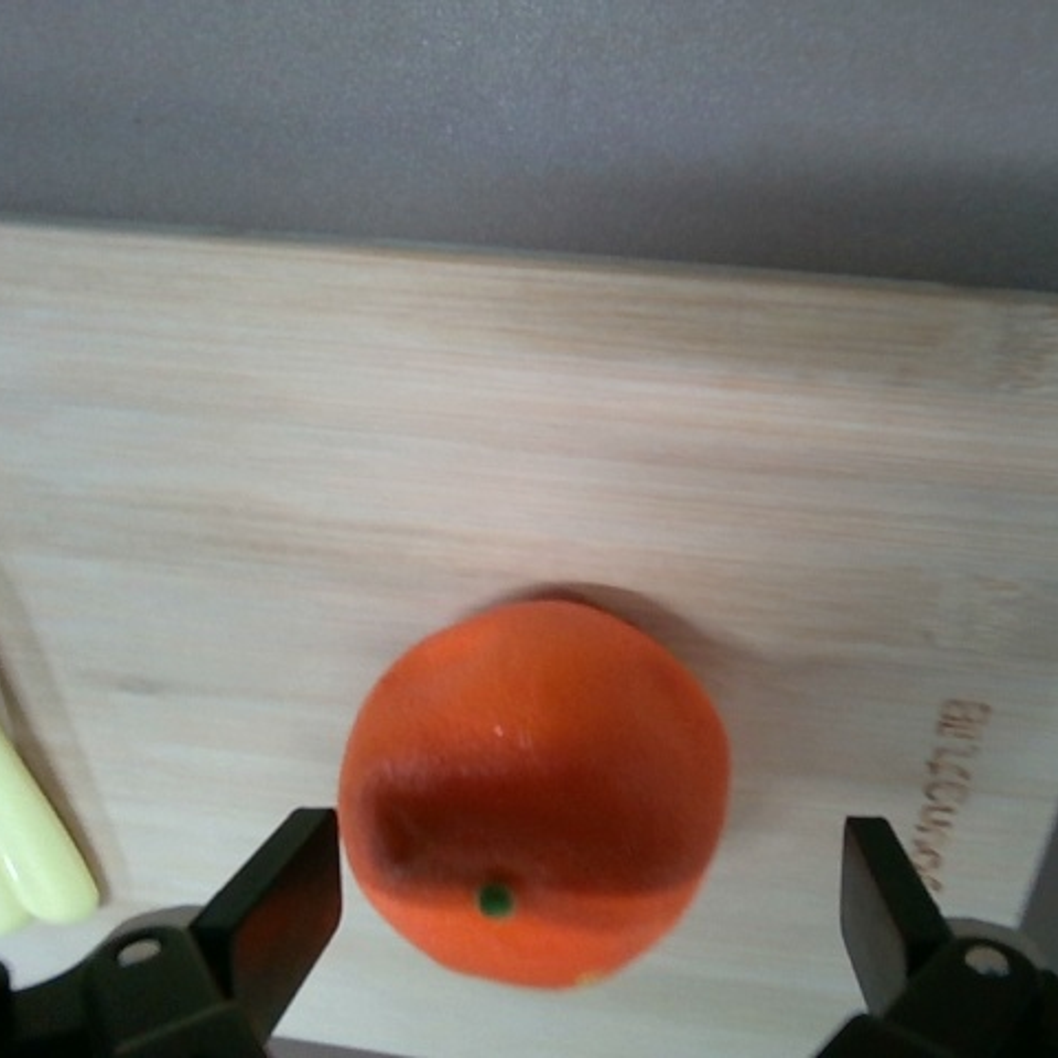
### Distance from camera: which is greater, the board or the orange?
board

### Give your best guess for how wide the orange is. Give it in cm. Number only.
7.4

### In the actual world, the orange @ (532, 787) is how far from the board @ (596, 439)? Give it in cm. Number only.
6.7

